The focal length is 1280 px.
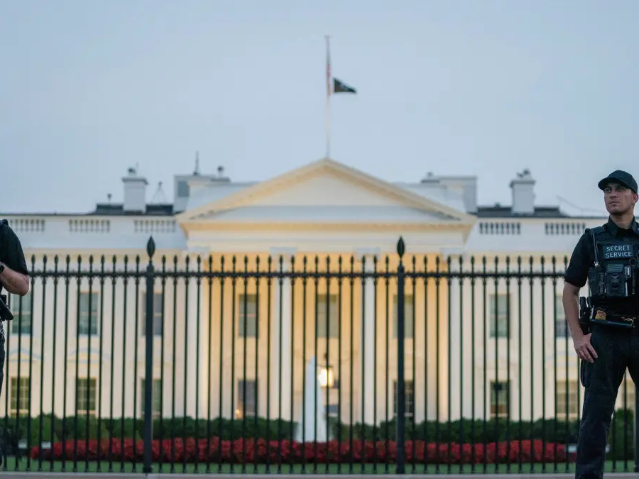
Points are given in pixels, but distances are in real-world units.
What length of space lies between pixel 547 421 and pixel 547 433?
911 millimetres

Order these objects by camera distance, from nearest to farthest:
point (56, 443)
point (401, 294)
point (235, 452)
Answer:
point (401, 294) → point (235, 452) → point (56, 443)

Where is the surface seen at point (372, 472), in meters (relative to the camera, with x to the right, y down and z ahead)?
(0.56, 2.46, 13.56)

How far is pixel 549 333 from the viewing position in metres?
39.9

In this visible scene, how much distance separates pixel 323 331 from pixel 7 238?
34364 mm

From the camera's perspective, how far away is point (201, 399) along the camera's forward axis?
38.0 m

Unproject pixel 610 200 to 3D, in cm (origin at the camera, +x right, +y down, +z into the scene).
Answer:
(152, -20, 670)

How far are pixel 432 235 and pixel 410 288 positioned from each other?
3778mm

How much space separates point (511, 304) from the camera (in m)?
41.1

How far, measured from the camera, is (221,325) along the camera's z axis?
14.5m

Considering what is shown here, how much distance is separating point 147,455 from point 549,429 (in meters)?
17.8

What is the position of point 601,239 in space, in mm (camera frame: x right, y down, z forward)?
(1493, 0, 6792)

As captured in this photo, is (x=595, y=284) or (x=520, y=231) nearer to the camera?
(x=595, y=284)

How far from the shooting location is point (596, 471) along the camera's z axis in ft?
21.5

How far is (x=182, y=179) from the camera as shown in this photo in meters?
52.5

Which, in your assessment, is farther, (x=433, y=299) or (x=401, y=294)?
(x=433, y=299)

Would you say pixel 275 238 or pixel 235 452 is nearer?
pixel 235 452

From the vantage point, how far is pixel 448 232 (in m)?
42.9

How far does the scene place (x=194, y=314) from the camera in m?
42.7

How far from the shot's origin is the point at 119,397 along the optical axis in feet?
121

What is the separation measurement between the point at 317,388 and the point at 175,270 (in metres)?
9.42

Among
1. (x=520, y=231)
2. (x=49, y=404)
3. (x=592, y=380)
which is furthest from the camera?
(x=520, y=231)

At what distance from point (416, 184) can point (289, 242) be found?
5.66 meters
